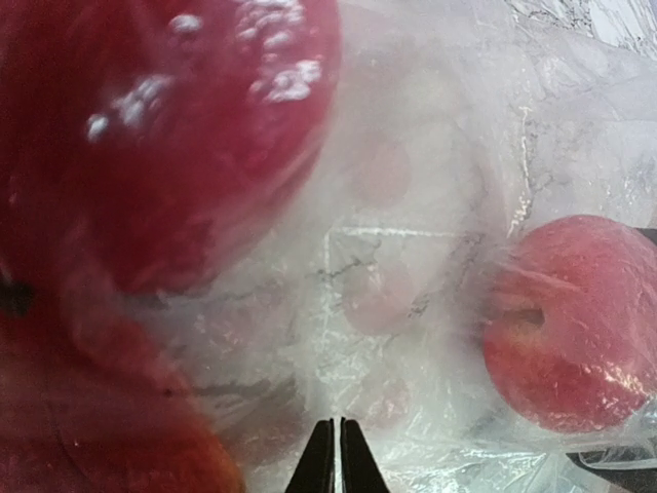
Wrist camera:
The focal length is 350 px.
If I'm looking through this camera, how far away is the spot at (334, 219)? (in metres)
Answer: 0.10
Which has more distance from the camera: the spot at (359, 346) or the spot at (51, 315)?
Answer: spot at (359, 346)
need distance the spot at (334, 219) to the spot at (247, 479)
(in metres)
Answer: 0.09
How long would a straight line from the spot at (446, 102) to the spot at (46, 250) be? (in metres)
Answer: 0.14
